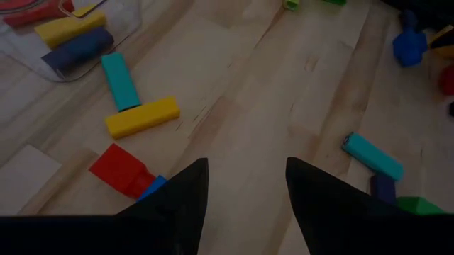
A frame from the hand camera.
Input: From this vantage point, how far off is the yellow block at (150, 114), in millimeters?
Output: around 249mm
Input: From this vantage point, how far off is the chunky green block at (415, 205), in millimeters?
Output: around 253mm
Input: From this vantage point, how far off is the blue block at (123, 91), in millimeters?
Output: around 255mm
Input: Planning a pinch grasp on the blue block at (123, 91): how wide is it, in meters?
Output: around 0.024m
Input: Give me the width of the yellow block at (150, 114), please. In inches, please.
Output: around 1.0in
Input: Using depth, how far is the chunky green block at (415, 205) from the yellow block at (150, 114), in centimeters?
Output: around 30.9cm
